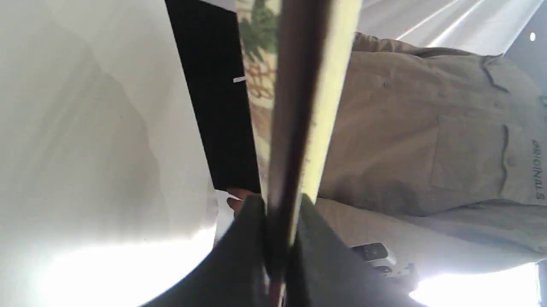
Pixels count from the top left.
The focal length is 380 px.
What is the distance between the camera and the spot at pixel column 162, row 229? Answer: 46.7 centimetres
How far back is the spot at pixel column 204, row 221 relative to the spot at pixel column 33, row 258, as seen by the camera? Answer: 45.4 centimetres
Kindly provide the distance between the spot at pixel column 365, row 286 and the spot at pixel column 33, row 258. Answer: 23.2 centimetres
